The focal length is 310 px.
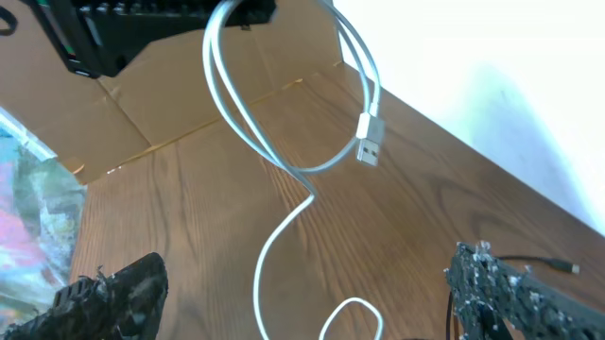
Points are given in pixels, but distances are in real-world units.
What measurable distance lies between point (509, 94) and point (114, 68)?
483 millimetres

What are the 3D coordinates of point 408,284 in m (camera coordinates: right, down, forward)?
(0.151, 0.161, 0.423)

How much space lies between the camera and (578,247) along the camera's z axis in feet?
1.301

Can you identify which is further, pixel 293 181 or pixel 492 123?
pixel 293 181

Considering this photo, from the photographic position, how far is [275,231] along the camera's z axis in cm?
52.8

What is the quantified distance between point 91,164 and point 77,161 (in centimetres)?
3.2

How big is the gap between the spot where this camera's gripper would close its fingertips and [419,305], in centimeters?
37.4

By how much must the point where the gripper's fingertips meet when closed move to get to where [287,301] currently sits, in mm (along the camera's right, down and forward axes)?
(-17, 163, 359)

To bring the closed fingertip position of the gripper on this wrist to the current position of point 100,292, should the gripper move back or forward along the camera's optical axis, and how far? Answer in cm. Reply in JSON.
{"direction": "back", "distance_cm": 2.4}

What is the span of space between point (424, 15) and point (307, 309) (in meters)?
0.506

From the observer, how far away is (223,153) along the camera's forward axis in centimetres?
75.7

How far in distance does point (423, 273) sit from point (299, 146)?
37.5 centimetres

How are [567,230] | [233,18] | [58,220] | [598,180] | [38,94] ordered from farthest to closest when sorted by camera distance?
[58,220]
[38,94]
[567,230]
[598,180]
[233,18]

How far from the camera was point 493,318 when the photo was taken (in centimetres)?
7.7

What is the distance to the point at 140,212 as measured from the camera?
2.256 feet

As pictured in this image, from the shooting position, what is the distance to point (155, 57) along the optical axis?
2.393 feet

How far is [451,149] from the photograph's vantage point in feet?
1.870

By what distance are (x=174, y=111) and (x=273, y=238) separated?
500 mm

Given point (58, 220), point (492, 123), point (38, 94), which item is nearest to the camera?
point (492, 123)

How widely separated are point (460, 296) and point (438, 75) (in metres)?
0.545

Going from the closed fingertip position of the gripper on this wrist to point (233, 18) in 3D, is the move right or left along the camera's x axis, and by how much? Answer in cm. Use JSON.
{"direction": "left", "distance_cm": 2.9}

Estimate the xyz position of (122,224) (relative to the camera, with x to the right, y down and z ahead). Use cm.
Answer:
(-39.4, 12.4, 67.7)

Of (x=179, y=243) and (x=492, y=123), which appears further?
(x=179, y=243)

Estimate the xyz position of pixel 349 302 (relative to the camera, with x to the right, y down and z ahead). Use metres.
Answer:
(0.069, 0.188, 0.428)

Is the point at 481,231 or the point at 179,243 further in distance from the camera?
the point at 179,243

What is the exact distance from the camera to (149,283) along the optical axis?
0.090 metres

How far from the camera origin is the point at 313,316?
0.428m
